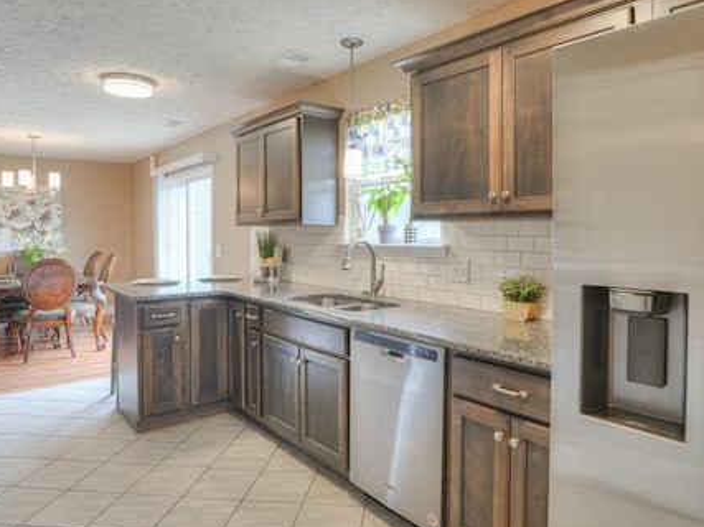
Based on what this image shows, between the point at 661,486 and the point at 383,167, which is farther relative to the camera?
the point at 383,167

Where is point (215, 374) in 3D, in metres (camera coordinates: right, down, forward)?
(-0.96, 0.78, 3.80)

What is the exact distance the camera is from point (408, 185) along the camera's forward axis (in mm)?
3180

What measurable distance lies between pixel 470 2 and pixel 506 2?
0.60 feet

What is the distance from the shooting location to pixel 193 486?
2.80 meters

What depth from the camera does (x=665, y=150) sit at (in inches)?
48.2

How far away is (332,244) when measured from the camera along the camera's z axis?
3.84 meters

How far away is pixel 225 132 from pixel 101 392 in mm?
2706

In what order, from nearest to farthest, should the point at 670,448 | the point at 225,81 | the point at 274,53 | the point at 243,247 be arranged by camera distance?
the point at 670,448 → the point at 274,53 → the point at 225,81 → the point at 243,247

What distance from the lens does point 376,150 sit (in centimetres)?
339

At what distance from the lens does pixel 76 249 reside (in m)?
8.31

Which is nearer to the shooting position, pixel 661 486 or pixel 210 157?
pixel 661 486

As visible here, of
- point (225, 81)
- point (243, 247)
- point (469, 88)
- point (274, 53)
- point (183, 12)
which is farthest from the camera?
point (243, 247)

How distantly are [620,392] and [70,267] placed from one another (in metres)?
5.46

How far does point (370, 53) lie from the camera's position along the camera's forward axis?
10.9ft

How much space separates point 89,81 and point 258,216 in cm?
164

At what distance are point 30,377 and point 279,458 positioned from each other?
3.10 metres

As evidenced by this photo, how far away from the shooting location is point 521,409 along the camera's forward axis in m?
1.74

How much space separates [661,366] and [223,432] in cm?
288

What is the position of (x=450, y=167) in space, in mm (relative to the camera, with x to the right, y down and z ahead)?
(467, -454, 2383)

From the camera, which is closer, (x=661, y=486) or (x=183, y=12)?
(x=661, y=486)

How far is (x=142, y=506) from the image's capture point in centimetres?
261

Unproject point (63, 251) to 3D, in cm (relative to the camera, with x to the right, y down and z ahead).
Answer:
(-391, -19, 737)
